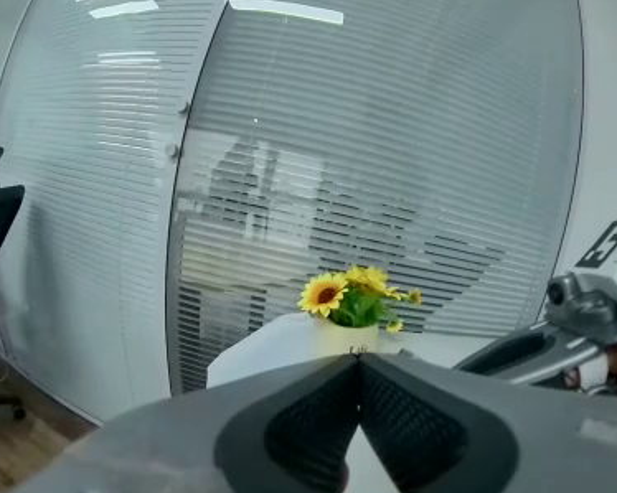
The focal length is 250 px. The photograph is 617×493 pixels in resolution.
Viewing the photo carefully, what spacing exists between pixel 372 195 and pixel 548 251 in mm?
551

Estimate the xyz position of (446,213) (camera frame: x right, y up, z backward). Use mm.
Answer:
(328, 76, -534)

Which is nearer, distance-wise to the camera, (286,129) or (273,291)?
(286,129)

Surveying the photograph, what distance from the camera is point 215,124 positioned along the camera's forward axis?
538mm

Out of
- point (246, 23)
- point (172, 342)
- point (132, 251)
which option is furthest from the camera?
point (172, 342)

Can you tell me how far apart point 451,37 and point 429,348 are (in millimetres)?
777

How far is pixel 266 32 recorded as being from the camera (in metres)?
0.48

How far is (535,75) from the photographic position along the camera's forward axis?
41.7 cm

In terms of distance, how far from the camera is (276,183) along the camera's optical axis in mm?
560

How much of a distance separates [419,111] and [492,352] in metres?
0.53

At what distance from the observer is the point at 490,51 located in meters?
0.42

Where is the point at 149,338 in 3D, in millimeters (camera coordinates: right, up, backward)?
(-463, -270, -664)

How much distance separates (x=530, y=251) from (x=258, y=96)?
0.82 m

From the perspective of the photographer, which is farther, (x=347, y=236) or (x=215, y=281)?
(x=215, y=281)

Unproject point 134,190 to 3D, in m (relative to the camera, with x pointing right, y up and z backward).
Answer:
(-0.447, 0.133, -0.575)

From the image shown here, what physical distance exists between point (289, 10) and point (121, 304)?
0.90 m

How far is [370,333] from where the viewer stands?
435 millimetres

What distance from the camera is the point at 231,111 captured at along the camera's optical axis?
1.734 ft

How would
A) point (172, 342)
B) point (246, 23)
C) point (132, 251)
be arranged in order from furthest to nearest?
point (172, 342)
point (132, 251)
point (246, 23)

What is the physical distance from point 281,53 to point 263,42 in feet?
0.19

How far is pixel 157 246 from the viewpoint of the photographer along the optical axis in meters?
0.60

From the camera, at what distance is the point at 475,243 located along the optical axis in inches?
21.34
